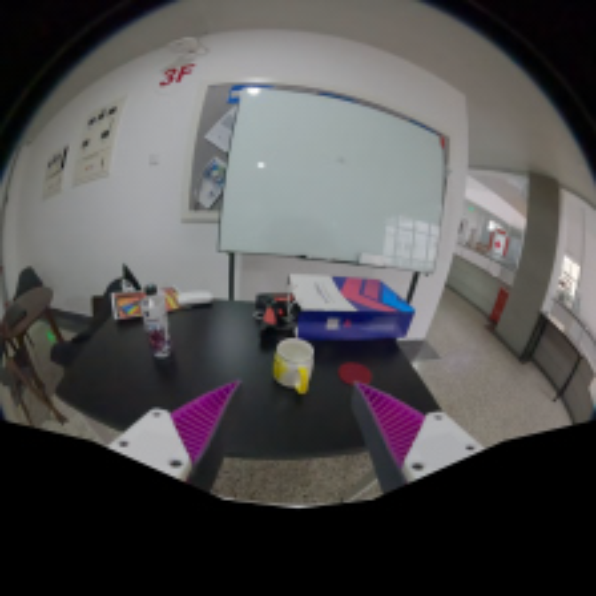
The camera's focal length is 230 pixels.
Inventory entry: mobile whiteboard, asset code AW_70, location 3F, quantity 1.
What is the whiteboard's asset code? AW_70
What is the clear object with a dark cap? It is a plastic bottle.
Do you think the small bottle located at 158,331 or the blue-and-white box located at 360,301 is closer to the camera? small bottle
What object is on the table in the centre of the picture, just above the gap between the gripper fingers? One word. Mug
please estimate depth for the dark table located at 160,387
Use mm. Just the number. 428
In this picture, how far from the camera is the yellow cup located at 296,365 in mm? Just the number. 477
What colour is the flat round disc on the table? The disc is dark red.
